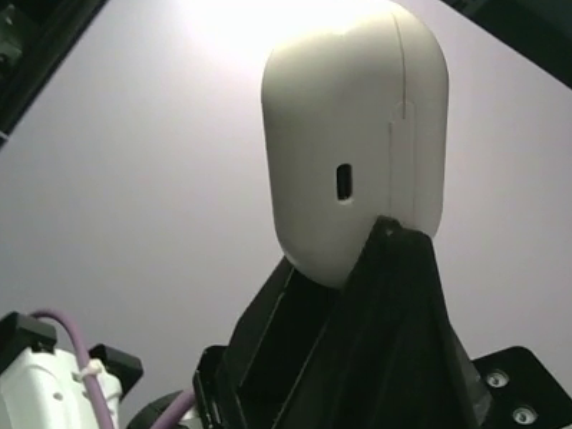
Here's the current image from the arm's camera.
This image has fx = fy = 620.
Where along the depth axis is the spot at pixel 37,78, counting from the camera?
(A) 102cm
(B) 71cm
Answer: (B)
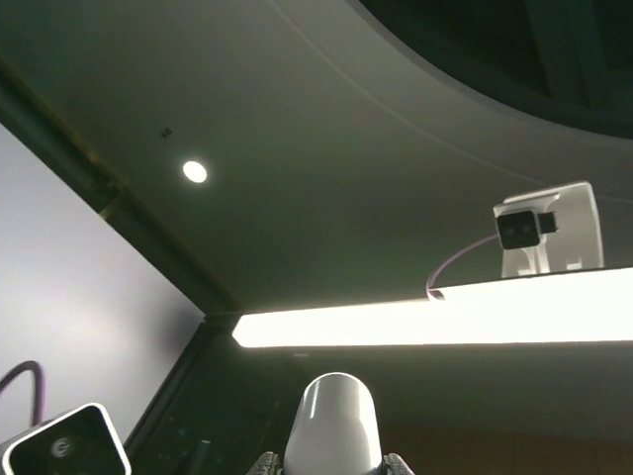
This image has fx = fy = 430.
Where along the depth axis is the spot at pixel 197,167, counting from the camera?
(A) 221cm
(B) 50cm
(C) 106cm
Answer: (A)
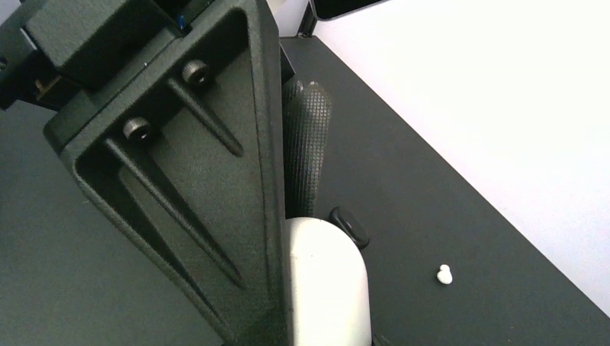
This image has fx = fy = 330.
Where along the depth axis is the spot at pixel 23,153, counting from the camera?
(A) 5cm
(B) 10cm
(C) 37cm
(D) 19cm
Answer: (C)
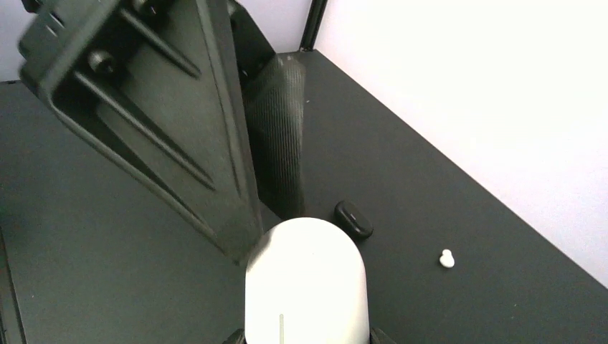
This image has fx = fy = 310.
Where along the depth axis is the spot at pixel 62,205, counting from the camera?
(A) 66cm
(B) 37cm
Answer: (B)
